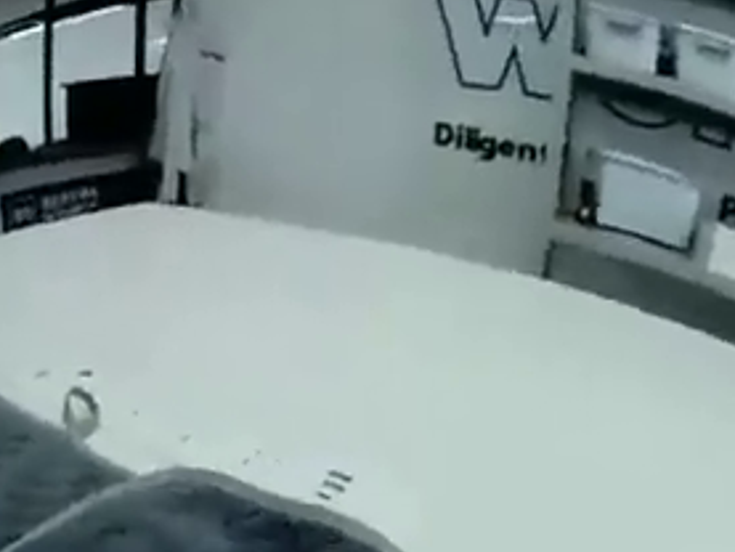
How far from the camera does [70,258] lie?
2.110 ft

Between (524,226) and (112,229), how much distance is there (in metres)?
1.947

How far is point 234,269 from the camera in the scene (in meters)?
0.646

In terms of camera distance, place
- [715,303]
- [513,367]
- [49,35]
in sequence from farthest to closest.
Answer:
[49,35]
[715,303]
[513,367]

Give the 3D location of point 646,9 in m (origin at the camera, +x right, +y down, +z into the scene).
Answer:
(1.242, -1.200, 2.026)

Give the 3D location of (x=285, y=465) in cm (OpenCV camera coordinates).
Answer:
(-4.3, 10.3, 29.0)

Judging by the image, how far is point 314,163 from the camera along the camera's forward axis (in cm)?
262.3

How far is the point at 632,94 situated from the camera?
2.131 metres

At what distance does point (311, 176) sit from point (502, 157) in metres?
0.883

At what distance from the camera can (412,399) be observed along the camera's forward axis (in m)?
0.386

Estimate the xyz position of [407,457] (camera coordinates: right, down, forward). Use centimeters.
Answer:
(2.5, 10.4, 31.4)

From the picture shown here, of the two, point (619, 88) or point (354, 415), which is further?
point (619, 88)

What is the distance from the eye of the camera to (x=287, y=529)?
0.705 feet

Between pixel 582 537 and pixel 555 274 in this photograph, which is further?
pixel 555 274

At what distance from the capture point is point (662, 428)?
0.404m

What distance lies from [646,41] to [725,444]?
1.759 meters

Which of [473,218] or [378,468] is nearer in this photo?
[378,468]

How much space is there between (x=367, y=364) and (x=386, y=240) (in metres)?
2.205

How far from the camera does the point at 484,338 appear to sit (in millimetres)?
530

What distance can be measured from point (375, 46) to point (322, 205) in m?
0.807

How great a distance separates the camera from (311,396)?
371mm

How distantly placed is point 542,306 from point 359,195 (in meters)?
2.002

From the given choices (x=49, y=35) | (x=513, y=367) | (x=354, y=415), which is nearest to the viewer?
(x=354, y=415)
